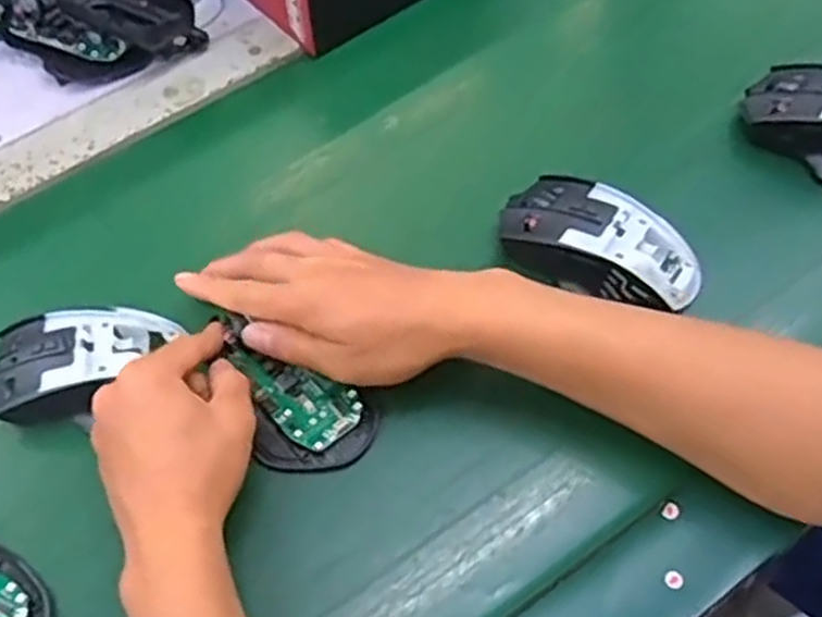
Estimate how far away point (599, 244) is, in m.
0.457
